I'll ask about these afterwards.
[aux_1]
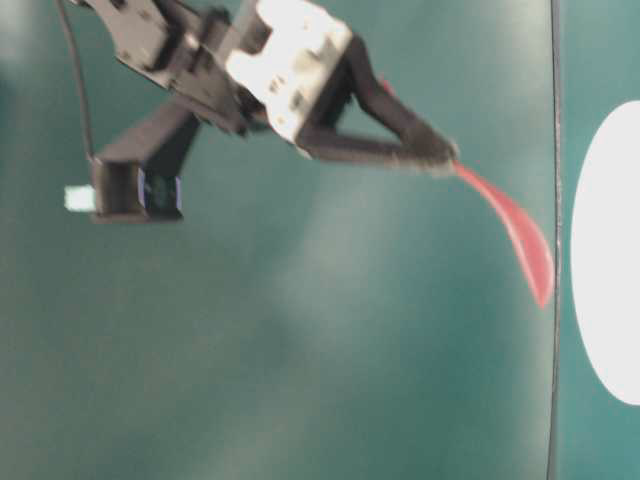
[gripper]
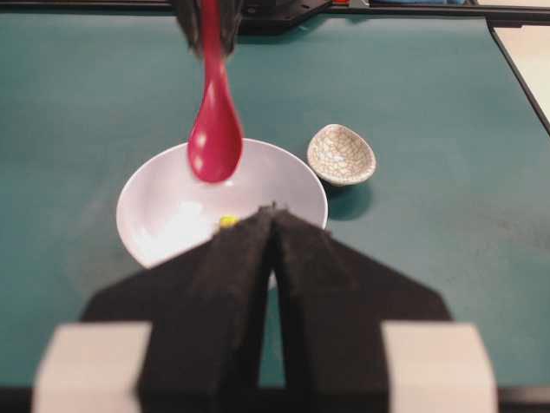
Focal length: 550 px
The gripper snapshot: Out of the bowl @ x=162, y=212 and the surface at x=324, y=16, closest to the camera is the bowl @ x=162, y=212.
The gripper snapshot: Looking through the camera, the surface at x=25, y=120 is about 450mm away.
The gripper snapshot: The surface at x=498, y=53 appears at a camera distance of 564mm.
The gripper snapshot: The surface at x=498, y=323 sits 320mm from the camera.
